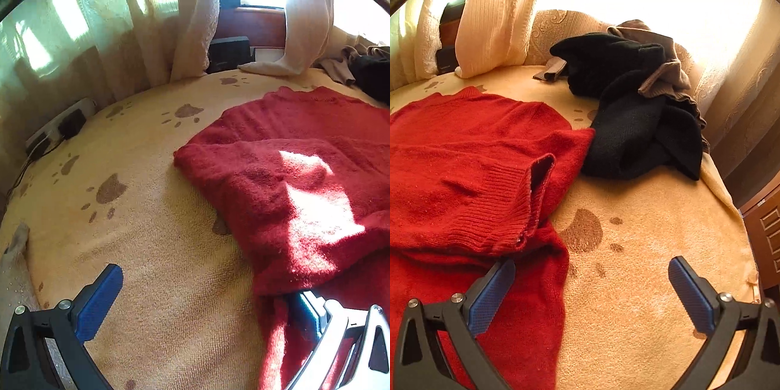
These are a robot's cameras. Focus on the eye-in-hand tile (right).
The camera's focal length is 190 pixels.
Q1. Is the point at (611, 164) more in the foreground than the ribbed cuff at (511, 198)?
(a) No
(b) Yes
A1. a

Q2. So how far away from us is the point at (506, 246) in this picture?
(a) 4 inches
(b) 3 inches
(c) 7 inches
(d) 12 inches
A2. a

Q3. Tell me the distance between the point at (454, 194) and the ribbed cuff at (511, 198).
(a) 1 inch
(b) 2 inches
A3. b

